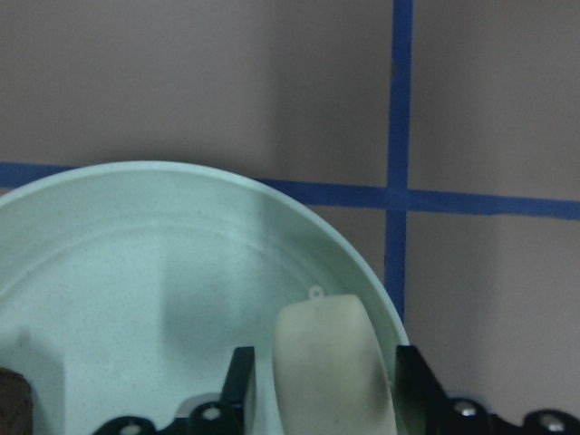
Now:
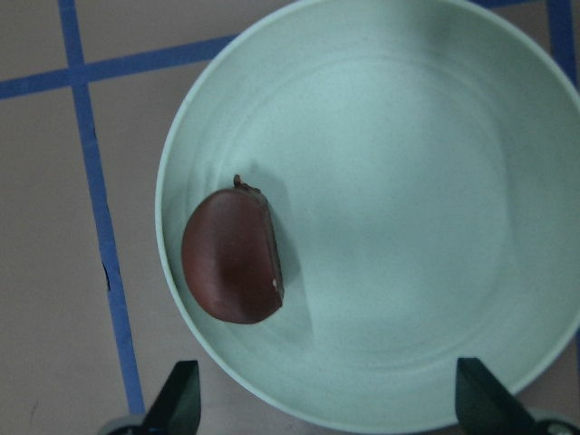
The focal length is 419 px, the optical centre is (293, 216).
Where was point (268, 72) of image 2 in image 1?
[67, 226]
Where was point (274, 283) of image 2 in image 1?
out of view
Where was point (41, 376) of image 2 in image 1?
out of view
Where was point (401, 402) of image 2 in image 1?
out of view
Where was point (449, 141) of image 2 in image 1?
[274, 341]
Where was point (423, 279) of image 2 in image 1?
out of view
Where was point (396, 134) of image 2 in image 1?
[217, 323]
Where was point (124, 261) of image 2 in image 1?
out of view
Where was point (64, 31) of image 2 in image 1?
out of view
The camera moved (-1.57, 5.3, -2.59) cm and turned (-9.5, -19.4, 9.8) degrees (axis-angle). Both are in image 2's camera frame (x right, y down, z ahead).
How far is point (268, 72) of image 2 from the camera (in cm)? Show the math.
In image 1: (67, 226)
Lens distortion: small
Corrected for the turn = (67, 226) rotated by (9.5, 19.4, -9.8) degrees = (225, 182)
Shift in y = 182 - 72 = 110 px
Pixels from centre = 182 - 216 = -34 px
Depth = (focal length * move down - pixels from centre * move ahead) / shift = (419 * 5.3 - (-34) * (-2.59)) / 110 = (2220.7 - 88.06) / 110 = 2132.64 / 110 = 19.4 cm
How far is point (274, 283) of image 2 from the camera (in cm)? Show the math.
In image 1: out of view, so can't triangulate
Depth by eye: about 18.2 cm
